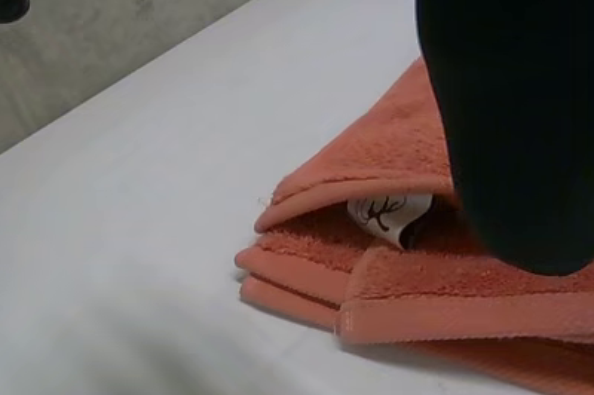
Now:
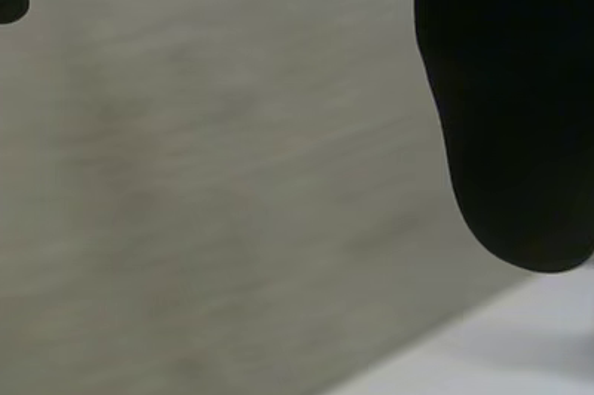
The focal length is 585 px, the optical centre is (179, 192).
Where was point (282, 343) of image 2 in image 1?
[93, 20]
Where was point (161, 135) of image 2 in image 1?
out of view
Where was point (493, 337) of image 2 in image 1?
out of view
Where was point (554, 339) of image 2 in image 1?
out of view
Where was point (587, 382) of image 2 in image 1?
out of view
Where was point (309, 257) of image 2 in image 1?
out of view
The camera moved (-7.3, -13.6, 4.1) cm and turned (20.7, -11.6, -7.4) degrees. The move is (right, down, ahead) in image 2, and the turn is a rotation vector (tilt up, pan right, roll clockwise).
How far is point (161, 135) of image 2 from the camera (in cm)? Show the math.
Match in image 1: out of view, so can't triangulate
Depth ≈ 70.1 cm
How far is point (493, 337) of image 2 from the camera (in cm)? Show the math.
Match in image 1: out of view, so can't triangulate
Depth ≈ 73.3 cm
